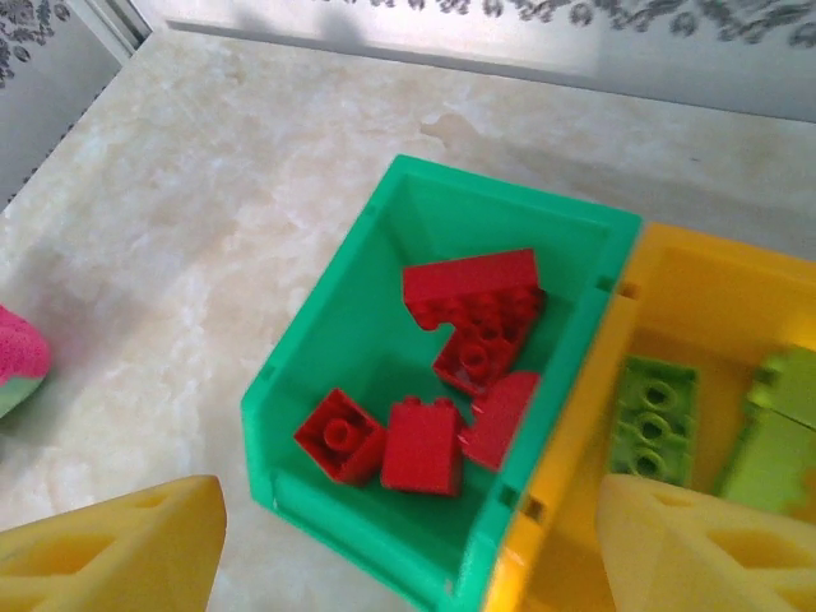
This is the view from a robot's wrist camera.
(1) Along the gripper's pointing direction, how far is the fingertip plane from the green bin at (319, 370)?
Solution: 13.5 cm.
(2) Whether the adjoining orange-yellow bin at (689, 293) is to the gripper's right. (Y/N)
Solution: Y.
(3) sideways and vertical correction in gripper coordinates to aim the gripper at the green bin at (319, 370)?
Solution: Left 4.2 cm / down 5.7 cm.
